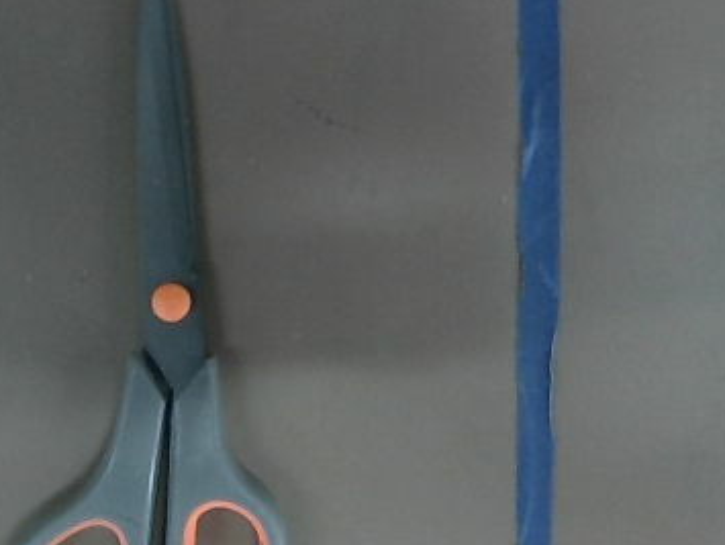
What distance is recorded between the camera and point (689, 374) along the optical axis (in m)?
0.254

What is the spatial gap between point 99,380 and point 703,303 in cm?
15.7

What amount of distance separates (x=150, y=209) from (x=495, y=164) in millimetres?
87

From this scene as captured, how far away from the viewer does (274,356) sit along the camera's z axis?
0.247 metres

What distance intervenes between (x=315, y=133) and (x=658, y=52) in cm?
8.3

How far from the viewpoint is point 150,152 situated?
23.1cm

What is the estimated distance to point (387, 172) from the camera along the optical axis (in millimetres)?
239

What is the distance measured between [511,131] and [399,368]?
0.066 m

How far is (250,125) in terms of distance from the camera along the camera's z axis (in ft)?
0.770

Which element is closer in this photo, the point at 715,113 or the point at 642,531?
the point at 715,113

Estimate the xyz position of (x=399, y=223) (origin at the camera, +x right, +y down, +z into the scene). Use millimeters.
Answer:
(9, -12, 242)

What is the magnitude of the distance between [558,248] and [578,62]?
0.045 meters

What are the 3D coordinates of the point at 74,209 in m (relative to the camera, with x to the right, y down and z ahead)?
(-0.073, -0.016, 0.236)

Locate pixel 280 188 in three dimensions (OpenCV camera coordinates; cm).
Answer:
(-2.1, -2.1, 23.8)

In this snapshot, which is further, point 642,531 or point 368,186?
point 642,531

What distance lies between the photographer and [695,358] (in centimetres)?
25.4

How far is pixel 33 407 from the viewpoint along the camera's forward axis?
245mm

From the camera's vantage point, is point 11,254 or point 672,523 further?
point 672,523

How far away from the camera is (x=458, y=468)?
257 mm

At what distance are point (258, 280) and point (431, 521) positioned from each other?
8.2cm

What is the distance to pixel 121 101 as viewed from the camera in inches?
9.10
